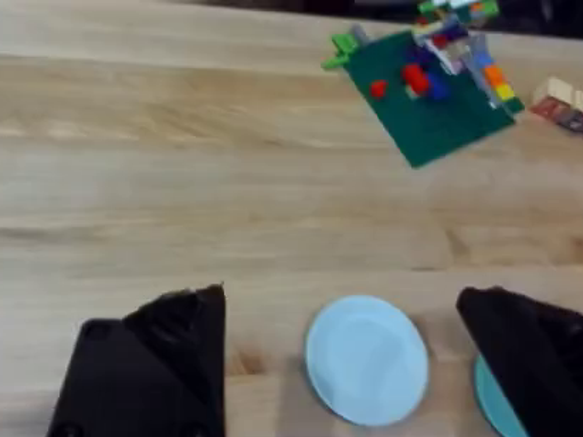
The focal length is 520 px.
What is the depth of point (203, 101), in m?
0.528
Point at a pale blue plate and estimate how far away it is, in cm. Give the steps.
Pixel: (366, 355)
Edges: (366, 297), (366, 424)
Apparent size = 424 - 297 = 127 px
Real size ≈ 11.3 cm
Depth = focal length * real size / apparent size = 520 * 11.3 / 127 = 46.3 cm
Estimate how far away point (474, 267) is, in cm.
52.2
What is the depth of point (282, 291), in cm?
47.0
